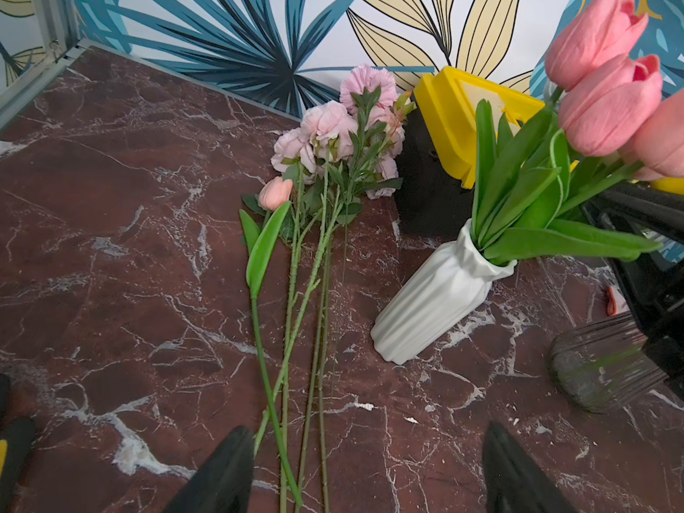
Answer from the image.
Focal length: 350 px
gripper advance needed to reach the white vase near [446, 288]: 7.5 in
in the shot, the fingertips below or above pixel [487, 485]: above
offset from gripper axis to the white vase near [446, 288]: 2.7 in to the right, 3.5 in down
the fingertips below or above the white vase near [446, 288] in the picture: below
